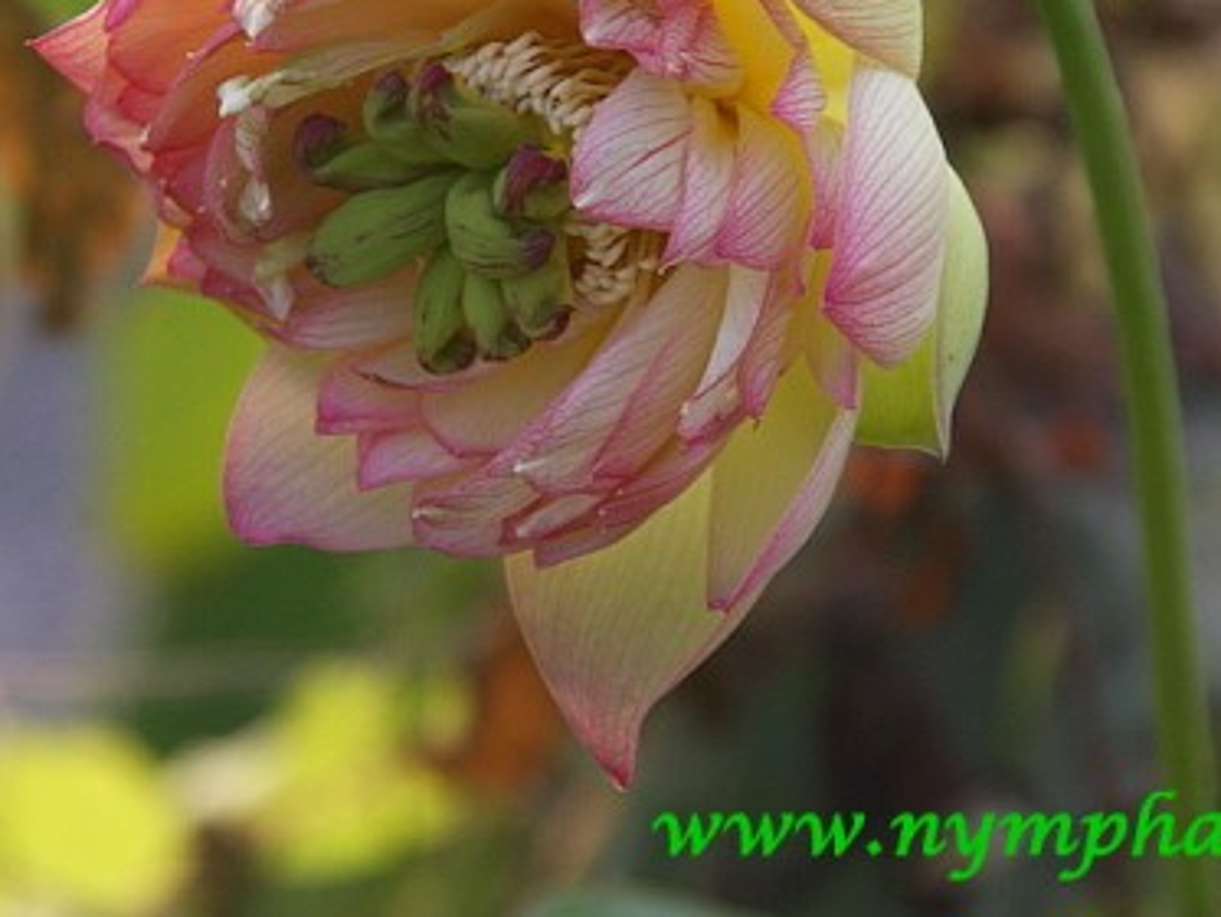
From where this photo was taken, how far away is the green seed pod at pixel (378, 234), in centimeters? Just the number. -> 63.5
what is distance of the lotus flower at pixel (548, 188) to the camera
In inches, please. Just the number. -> 24.7
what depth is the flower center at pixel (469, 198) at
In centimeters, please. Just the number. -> 63.4
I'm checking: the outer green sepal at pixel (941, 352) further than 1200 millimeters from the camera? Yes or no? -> No.
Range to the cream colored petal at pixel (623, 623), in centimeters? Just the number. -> 63.8
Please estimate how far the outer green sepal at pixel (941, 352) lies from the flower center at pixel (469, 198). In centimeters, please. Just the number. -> 8.2
